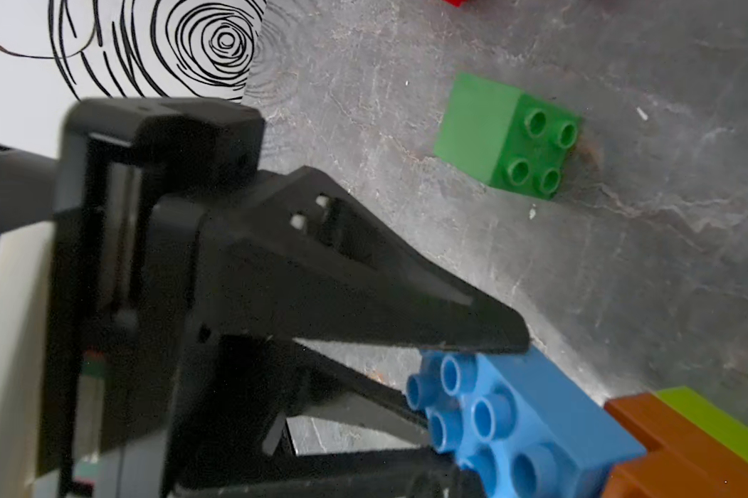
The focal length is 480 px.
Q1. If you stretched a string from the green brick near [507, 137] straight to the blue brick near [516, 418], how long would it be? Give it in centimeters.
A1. Somewhere around 8.6 centimeters.

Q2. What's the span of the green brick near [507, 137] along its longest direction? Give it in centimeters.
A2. 4.8 centimeters end to end.

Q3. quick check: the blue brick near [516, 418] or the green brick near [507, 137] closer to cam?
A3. Pretty sure it's the blue brick.

